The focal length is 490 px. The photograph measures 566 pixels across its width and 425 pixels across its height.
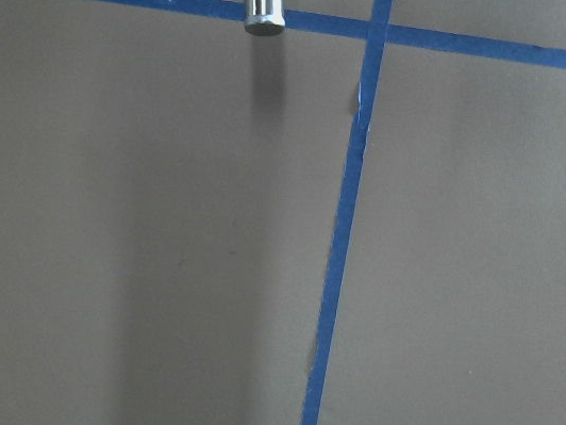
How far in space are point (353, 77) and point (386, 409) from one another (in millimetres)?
201

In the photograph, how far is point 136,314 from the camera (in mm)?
310

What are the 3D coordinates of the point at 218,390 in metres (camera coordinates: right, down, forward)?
(-0.040, 0.111, 0.313)

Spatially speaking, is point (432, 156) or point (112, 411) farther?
point (112, 411)

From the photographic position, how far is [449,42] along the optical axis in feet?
0.881

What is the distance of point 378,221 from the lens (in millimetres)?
287

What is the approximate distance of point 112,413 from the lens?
12.67 inches

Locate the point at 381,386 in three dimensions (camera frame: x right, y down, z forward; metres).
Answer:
(0.060, 0.106, 0.302)

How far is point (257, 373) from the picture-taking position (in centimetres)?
30.8

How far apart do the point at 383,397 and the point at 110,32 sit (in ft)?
0.892

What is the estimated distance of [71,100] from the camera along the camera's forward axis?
0.294 meters

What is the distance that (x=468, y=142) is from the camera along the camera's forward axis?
0.904 ft

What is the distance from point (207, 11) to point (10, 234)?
18.3 cm

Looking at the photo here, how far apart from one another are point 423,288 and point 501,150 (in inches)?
3.58

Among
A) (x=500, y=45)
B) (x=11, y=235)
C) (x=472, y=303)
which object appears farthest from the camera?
(x=11, y=235)

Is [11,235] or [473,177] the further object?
[11,235]

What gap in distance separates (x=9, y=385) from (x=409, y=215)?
27.7cm

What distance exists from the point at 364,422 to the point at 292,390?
0.049 meters

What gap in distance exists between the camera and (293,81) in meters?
0.280

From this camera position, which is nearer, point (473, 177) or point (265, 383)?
point (473, 177)

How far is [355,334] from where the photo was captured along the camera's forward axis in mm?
299

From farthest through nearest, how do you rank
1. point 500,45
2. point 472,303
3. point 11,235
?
point 11,235, point 472,303, point 500,45

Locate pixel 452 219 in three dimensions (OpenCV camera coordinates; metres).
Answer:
(0.098, 0.004, 0.283)
